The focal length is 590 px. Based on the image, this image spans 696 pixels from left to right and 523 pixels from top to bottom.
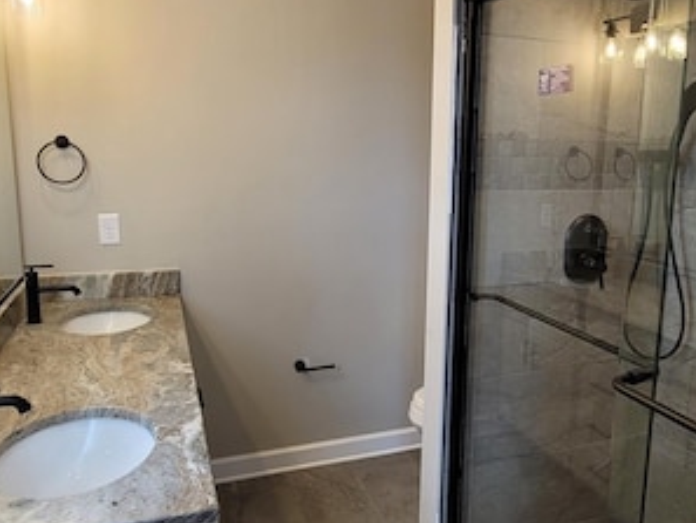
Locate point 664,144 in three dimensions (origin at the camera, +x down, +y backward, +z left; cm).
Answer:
(-37, -177, -100)

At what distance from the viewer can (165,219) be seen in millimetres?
2557

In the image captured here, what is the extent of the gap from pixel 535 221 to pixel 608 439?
0.82m

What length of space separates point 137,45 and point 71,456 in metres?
1.61

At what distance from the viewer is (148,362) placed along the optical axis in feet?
6.16

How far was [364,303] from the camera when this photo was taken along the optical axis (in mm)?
2873

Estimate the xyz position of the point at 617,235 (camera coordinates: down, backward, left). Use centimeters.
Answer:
(-9, -200, -95)

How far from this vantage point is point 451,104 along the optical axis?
1724 millimetres

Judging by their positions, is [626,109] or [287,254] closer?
[626,109]

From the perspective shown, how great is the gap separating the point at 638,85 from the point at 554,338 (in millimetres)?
923

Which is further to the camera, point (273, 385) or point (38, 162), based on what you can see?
point (273, 385)

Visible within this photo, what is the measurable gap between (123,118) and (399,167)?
47.9 inches

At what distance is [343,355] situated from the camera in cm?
289

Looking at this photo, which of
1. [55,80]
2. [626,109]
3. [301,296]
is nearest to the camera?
[626,109]

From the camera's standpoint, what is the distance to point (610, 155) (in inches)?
76.4

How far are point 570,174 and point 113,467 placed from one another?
168 centimetres

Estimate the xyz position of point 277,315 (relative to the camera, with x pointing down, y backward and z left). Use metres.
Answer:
(0.25, -2.77, 0.32)

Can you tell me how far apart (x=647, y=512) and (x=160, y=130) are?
92.7 inches

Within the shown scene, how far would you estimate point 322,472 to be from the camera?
2862 millimetres

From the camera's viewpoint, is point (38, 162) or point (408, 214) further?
point (408, 214)

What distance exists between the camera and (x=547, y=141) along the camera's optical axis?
2.01m

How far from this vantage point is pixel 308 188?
269 cm

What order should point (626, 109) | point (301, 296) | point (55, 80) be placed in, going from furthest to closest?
point (301, 296), point (55, 80), point (626, 109)
